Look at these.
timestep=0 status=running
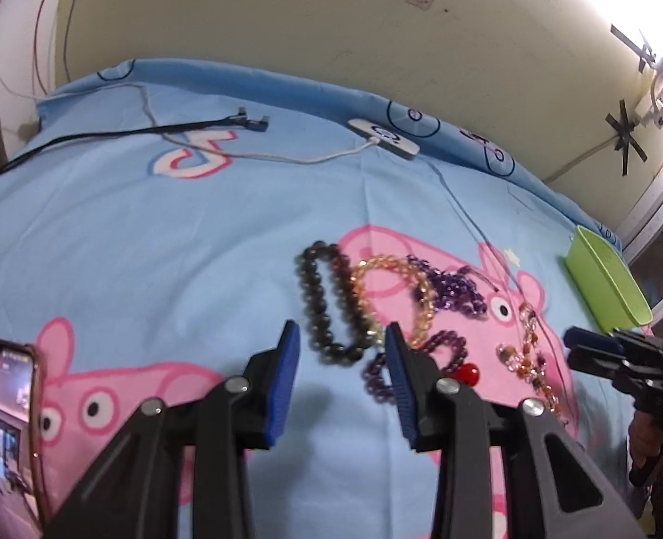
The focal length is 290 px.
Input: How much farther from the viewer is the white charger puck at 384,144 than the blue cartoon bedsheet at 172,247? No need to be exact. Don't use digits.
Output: eighteen centimetres
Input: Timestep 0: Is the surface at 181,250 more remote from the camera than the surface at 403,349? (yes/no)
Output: yes
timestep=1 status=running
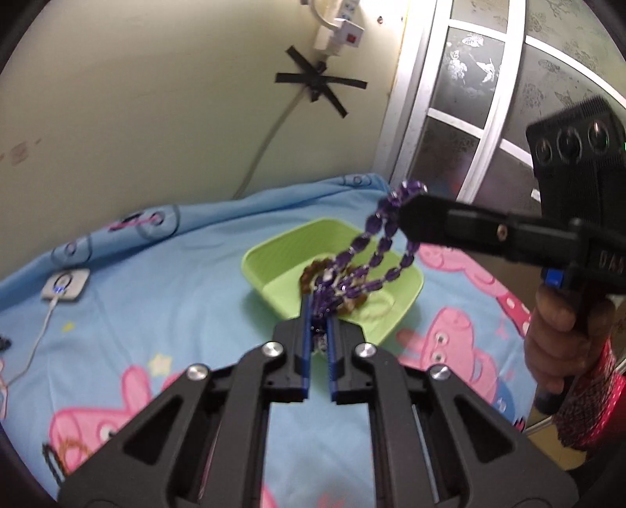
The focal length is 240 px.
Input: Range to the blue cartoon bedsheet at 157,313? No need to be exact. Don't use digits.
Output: twenty-three centimetres
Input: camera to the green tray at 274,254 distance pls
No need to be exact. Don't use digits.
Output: thirty centimetres
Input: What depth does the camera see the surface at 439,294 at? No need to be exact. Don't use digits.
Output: thirty-three centimetres
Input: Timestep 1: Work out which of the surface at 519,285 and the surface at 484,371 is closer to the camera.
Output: the surface at 484,371
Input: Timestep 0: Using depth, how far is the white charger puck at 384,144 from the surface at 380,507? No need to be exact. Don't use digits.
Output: thirty-six centimetres
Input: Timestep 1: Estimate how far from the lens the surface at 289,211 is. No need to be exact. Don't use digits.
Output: forty-three centimetres
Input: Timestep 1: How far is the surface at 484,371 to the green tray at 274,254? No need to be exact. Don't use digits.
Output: thirty-three centimetres
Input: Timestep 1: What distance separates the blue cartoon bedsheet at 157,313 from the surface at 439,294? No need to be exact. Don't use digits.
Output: thirty-nine centimetres
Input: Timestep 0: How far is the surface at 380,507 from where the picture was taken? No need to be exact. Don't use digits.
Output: ten centimetres
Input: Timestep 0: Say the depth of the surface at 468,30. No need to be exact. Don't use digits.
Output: twenty-six centimetres
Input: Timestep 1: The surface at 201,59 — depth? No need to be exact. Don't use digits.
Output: twenty-three centimetres
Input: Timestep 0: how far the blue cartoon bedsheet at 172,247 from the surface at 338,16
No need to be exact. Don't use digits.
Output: thirty-four centimetres
